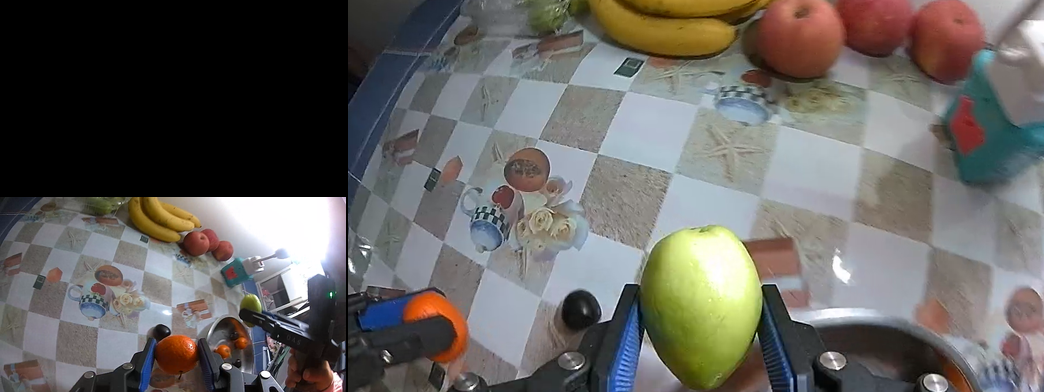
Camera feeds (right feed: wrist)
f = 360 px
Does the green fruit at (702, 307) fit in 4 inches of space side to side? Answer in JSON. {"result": true}
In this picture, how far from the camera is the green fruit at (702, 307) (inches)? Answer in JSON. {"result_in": 3.8}
